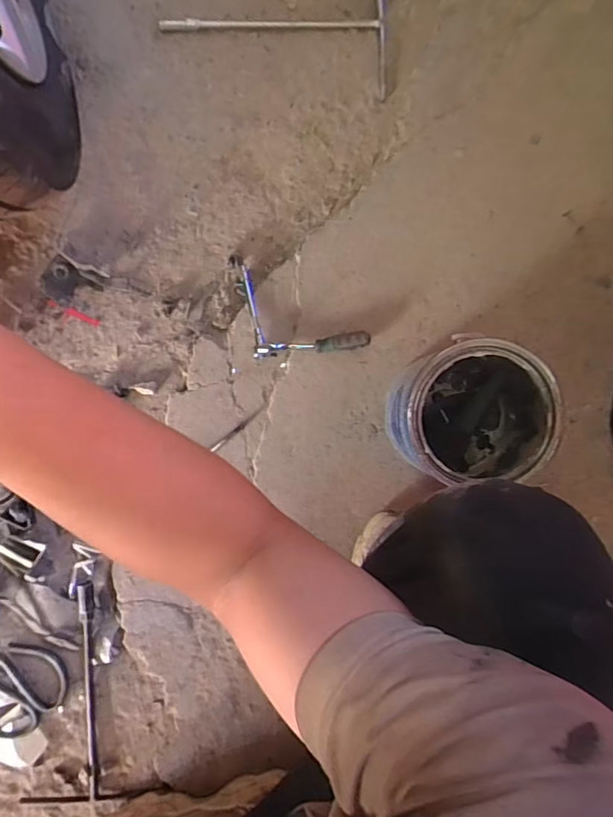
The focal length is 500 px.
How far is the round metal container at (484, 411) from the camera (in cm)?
57.9
